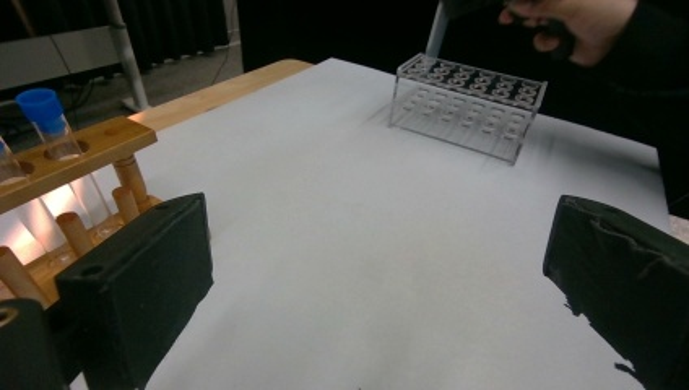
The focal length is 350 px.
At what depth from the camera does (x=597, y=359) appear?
218mm

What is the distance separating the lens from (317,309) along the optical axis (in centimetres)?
23.3

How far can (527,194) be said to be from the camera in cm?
35.1

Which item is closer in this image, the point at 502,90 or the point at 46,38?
the point at 502,90

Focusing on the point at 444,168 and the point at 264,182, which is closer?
the point at 264,182

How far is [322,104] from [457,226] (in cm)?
26.3

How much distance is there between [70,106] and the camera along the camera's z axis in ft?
5.561

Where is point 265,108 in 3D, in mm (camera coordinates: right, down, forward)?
(-103, -114, 459)

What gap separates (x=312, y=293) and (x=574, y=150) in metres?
0.377

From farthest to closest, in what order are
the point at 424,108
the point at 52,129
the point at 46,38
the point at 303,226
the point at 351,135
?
the point at 46,38
the point at 424,108
the point at 351,135
the point at 303,226
the point at 52,129

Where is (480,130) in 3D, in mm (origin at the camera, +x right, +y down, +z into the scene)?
(164, -79, 427)

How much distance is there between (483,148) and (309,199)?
219mm

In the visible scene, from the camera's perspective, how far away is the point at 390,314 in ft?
0.767

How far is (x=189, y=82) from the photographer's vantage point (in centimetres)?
204.8

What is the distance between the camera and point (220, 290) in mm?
238

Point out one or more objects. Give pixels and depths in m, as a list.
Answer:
- blue-capped tube (44, 122): 0.182 m

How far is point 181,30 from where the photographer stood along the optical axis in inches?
86.27

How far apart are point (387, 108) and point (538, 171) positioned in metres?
0.206
